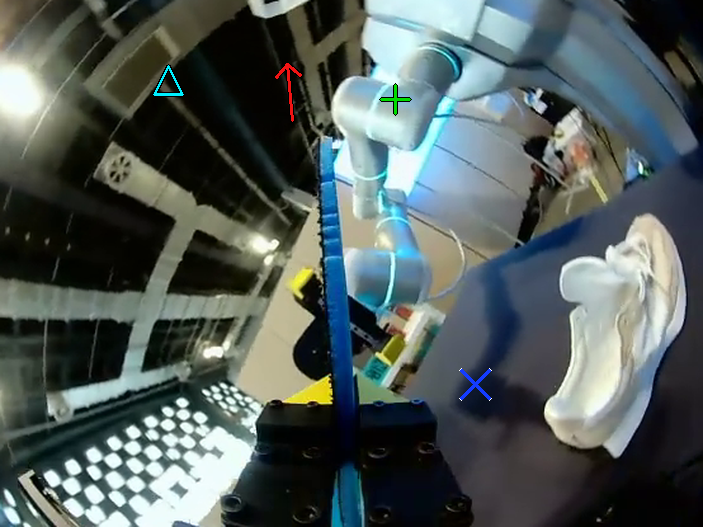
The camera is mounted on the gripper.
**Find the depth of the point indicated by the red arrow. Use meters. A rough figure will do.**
4.6

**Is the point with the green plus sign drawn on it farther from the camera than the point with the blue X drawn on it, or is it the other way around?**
point with the blue X drawn on it

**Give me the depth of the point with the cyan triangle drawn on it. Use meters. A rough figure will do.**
2.9

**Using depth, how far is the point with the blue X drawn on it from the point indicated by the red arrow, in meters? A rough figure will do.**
6.4

